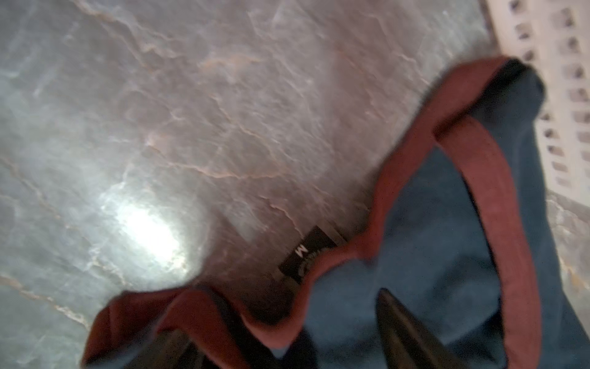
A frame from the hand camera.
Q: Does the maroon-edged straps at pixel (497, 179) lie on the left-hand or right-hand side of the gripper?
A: right
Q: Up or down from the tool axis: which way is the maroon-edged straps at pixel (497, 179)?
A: up
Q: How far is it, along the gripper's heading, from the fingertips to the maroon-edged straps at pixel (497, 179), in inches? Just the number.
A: 1.3
